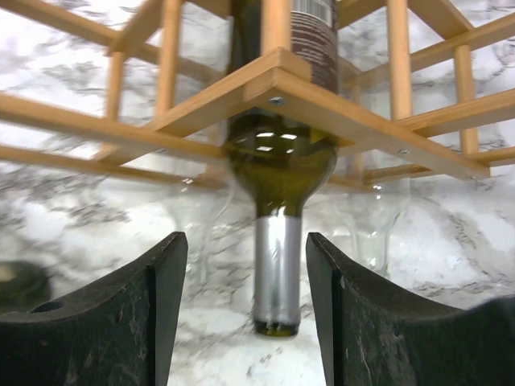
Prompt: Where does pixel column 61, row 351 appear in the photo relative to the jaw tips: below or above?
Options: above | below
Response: below

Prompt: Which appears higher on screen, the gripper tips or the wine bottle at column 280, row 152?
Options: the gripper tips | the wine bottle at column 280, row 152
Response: the wine bottle at column 280, row 152

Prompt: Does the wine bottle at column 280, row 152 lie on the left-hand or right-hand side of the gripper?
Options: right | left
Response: right

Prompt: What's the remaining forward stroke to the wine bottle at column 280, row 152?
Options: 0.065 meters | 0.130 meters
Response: 0.065 meters

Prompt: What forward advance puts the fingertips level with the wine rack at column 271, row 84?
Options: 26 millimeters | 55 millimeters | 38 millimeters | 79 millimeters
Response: 38 millimeters

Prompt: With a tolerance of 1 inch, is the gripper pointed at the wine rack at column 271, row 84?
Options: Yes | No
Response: No

